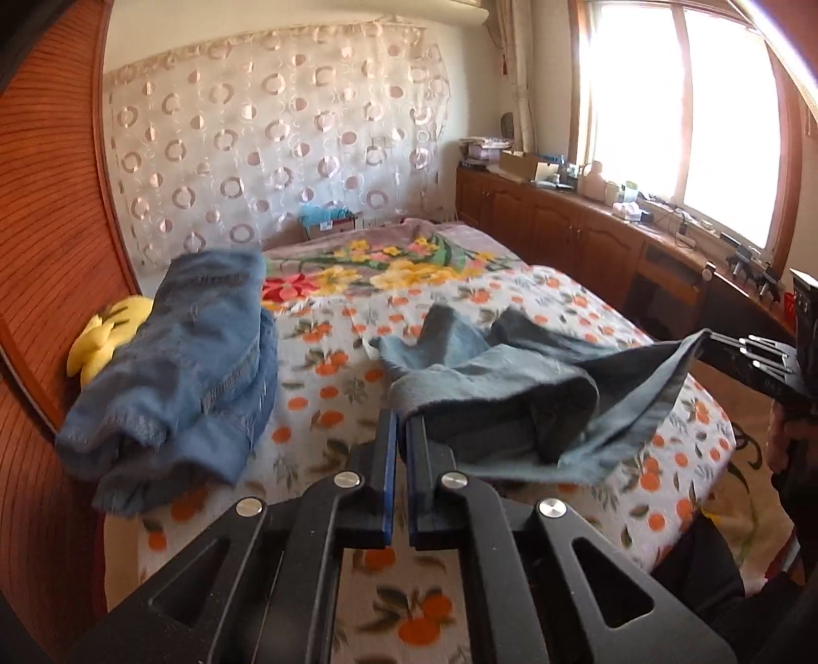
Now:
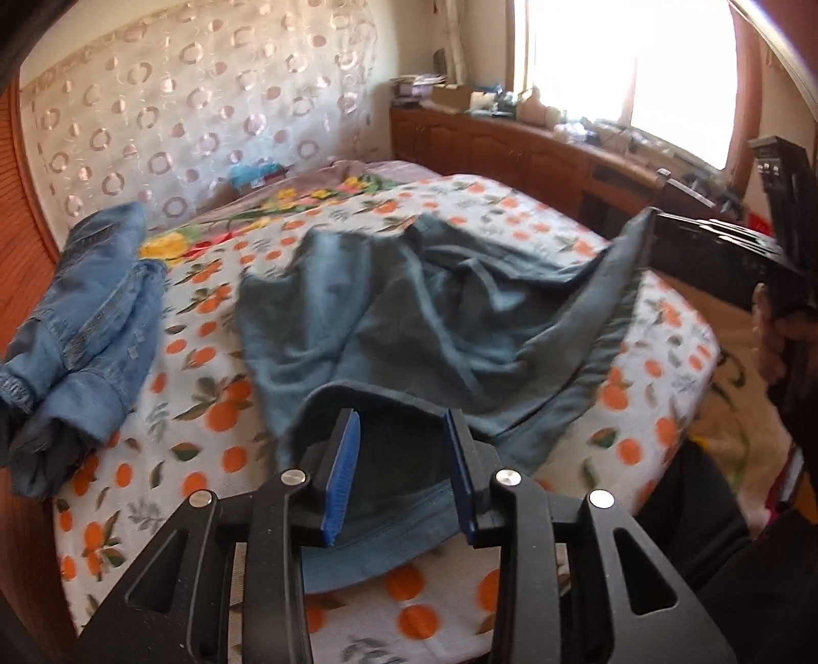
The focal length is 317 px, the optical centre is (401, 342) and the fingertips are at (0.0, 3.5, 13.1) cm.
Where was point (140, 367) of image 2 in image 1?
[263, 417]
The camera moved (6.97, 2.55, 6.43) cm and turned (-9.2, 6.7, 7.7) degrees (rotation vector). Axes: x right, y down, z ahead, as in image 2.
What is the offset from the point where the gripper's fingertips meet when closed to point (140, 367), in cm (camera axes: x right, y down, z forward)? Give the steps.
Same point in image 1: (263, 417)
Lens distortion: too large to triangulate
Estimated depth ~ 20.2 cm
Right of the camera ~ -22.3 cm
Down from the camera ~ 2.1 cm
Offset = (right, down, depth) - fingertips = (-22.3, 2.1, 20.2) - (0.0, 3.5, 13.1) = (-22.3, -1.4, 7.1) cm
Between the fingers? no
